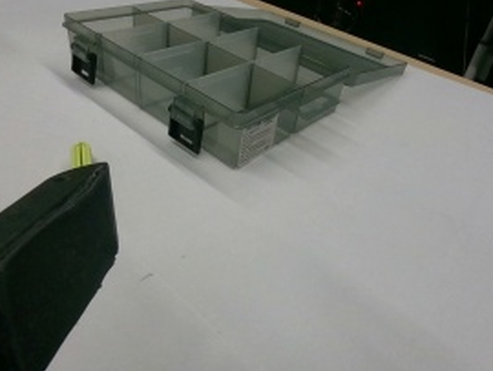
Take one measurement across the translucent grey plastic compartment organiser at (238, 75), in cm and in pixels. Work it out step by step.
Physical size ≈ 21.5 cm
Opposite edges: (64, 21), (323, 116)
Apparent size = √((323 − 64)² + (116 − 21)²) = 276 px
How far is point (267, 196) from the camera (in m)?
0.23
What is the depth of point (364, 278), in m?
0.20
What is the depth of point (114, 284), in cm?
17.3
